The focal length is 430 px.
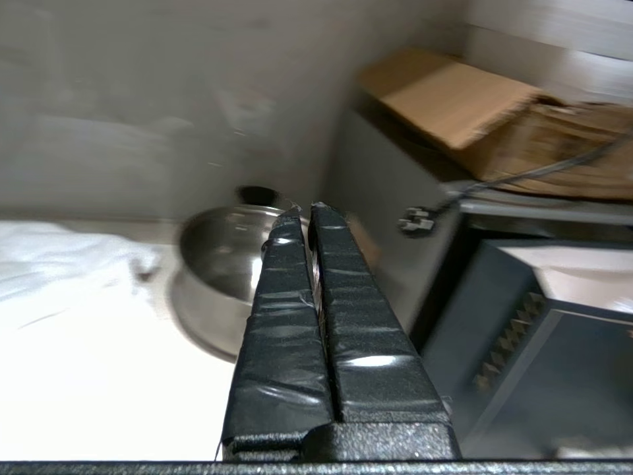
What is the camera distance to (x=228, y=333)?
0.525 metres

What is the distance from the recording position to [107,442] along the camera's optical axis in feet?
1.331

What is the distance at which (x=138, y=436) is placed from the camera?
1.374 ft

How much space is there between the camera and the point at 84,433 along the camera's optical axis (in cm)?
40.6

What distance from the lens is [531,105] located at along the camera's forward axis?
1.470 feet

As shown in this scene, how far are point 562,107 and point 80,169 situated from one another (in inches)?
26.21

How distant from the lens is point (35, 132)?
0.606m

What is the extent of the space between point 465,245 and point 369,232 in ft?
0.593

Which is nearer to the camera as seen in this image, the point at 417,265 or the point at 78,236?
the point at 417,265

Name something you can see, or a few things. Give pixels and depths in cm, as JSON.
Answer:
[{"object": "cardboard box", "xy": [514, 126], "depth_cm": 45.5}]

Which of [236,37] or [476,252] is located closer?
[476,252]

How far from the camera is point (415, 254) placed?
1.706 ft

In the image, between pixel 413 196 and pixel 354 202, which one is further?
pixel 354 202

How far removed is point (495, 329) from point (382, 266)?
183mm

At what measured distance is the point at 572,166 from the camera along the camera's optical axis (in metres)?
0.481

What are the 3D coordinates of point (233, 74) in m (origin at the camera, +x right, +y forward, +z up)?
(-0.131, 0.654, 0.256)

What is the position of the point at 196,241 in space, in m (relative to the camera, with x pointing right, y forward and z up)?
(-0.178, 0.609, -0.006)

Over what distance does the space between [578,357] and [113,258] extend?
0.598 m
